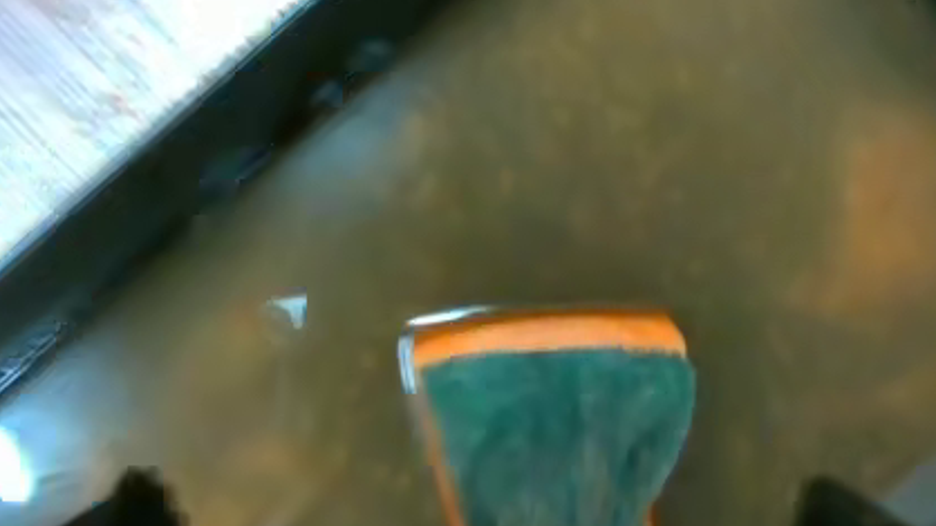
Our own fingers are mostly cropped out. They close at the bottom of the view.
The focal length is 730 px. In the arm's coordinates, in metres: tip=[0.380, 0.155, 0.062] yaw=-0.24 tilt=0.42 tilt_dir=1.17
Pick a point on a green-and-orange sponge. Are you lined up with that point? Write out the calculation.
Green-and-orange sponge: at (551, 462)
Where the gripper would land: (465, 441)
Gap right in the image ≈ 0.015 m
Gap up in the image ≈ -0.003 m
Image right, in the arm's axes = (cos(yaw), sin(yaw)) = (cos(-0.24), sin(-0.24)) = (0.971, -0.238)
Image up, in the arm's axes = (-sin(yaw), cos(yaw)) = (0.238, 0.971)
Move = gap right · image right + gap up · image up = 0.015 · (0.971, -0.238) + (-0.003) · (0.238, 0.971) = (0.014, -0.006) m
Target = tip + move = (0.380, 0.155) + (0.014, -0.006) = (0.394, 0.149) m
Length of the move = √(0.014² + (-0.006)²) = 0.015 m
Lined up (within 0.02 m)? 0.015 < 0.02, so yes
